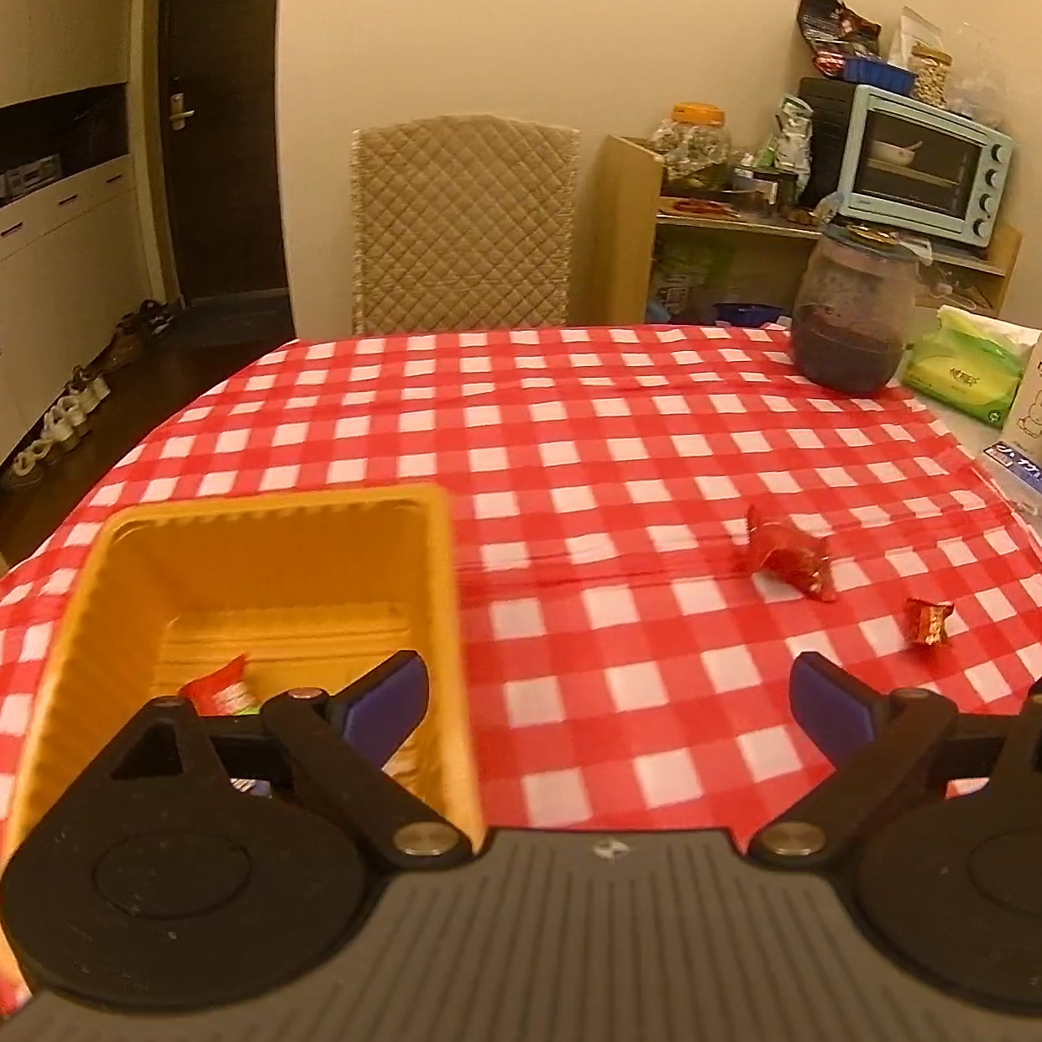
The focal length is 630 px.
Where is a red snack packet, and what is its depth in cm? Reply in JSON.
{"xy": [785, 552], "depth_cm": 37.0}
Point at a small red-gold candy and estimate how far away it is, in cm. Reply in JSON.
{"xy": [929, 623], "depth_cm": 34.9}
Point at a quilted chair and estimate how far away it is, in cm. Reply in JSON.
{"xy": [462, 219], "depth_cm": 107.3}
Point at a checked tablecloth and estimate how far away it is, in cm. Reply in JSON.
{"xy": [592, 447], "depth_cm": 49.2}
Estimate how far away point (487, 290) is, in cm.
116.0
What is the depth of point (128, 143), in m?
1.869
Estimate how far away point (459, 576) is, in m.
0.369
